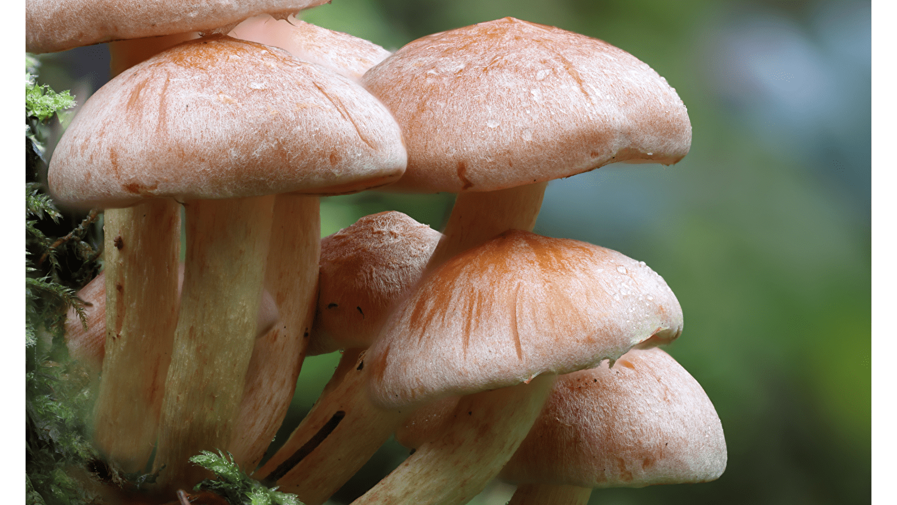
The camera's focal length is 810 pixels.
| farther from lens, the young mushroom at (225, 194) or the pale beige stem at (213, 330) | the pale beige stem |
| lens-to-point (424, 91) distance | 4.9 inches |
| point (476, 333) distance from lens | 4.6 inches |
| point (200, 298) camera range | 5.2 inches |
